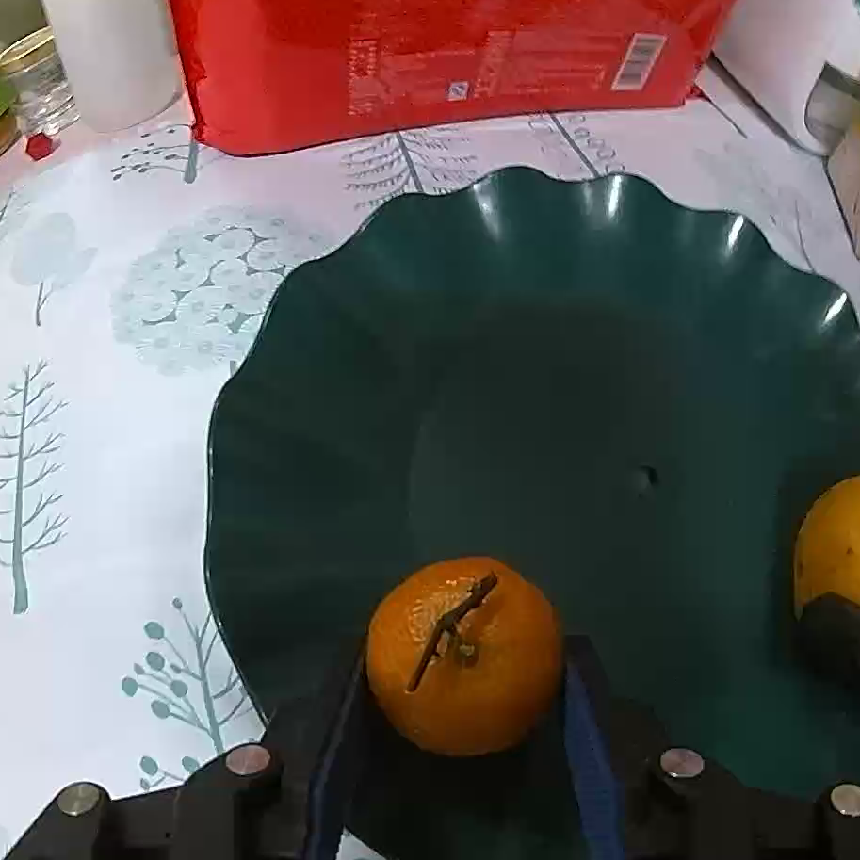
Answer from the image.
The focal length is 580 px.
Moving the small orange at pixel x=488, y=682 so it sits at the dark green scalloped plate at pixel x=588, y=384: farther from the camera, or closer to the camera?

Farther.

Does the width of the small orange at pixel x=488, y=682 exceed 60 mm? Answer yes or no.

No.

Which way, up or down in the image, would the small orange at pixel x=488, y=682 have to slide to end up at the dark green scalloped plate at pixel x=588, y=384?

Up.

